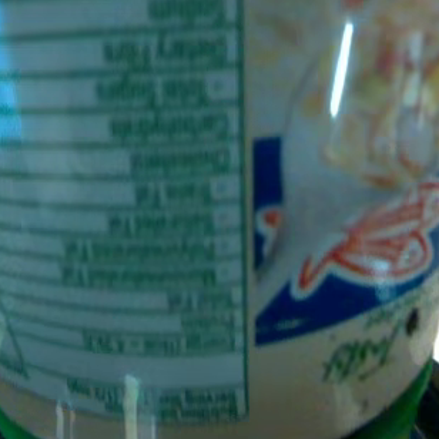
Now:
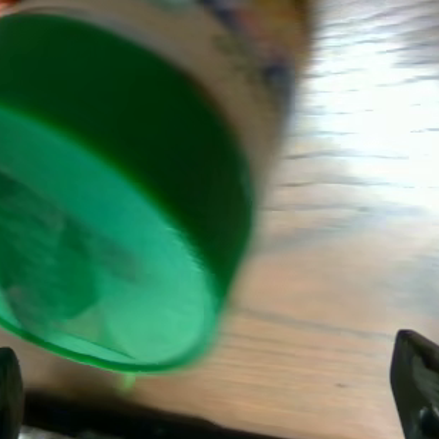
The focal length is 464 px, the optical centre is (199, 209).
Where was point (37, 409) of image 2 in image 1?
on the gripper
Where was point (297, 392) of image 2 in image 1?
out of view
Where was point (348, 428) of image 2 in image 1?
out of view
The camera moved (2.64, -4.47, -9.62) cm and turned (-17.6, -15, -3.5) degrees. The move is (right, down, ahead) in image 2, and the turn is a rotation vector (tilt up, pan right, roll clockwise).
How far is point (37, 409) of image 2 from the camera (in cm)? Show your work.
Match in image 1: it moves with the camera, so can't triangulate
Depth: about 8.4 cm
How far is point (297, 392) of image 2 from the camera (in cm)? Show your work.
Match in image 1: out of view, so can't triangulate
Depth: about 25.4 cm
